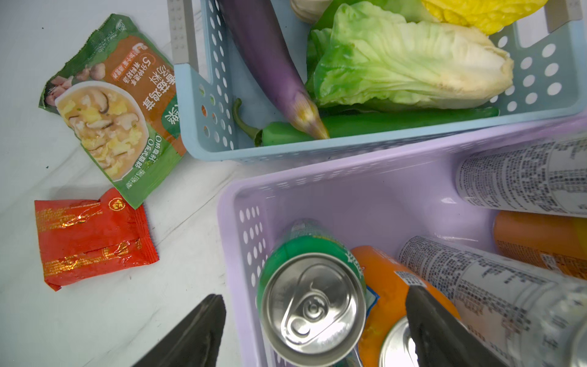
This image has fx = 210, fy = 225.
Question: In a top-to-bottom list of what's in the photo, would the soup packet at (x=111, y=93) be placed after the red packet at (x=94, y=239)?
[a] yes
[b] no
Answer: b

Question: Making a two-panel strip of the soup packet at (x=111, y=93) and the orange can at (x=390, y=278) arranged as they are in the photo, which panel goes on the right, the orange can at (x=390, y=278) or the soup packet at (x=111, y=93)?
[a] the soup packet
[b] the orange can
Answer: b

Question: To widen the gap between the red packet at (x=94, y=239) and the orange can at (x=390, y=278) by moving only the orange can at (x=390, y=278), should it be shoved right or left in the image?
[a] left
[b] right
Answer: b

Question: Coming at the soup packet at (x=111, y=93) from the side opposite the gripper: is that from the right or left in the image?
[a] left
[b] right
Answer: a

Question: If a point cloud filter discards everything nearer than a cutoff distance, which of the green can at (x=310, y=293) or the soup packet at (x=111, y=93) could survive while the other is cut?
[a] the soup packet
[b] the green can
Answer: a

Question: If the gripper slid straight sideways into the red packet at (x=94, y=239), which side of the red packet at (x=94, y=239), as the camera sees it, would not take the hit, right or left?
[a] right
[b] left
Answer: b

